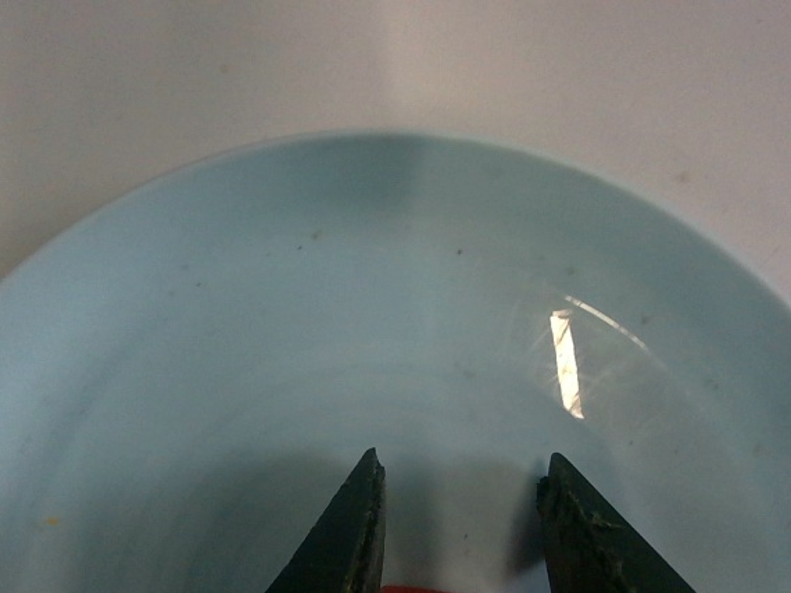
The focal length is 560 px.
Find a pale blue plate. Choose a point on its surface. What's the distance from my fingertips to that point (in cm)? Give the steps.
Where the fingertips would meet: at (458, 470), depth ≈ 10.1 cm
Pale blue plate: at (236, 349), depth ≈ 11.3 cm
Forward = object depth − fingertip depth = 11.3 − 10.1 = 1.2 cm
Right of the fingertips ≈ -4.4 cm
Down from the fingertips ≈ -2.2 cm
Straight-line distance = √(forward² + right² + down²) = √(1.2² + (-4.4)² + (-2.2)²) = 5.1 cm
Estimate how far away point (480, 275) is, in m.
0.113
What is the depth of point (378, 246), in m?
0.113
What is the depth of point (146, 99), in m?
0.136
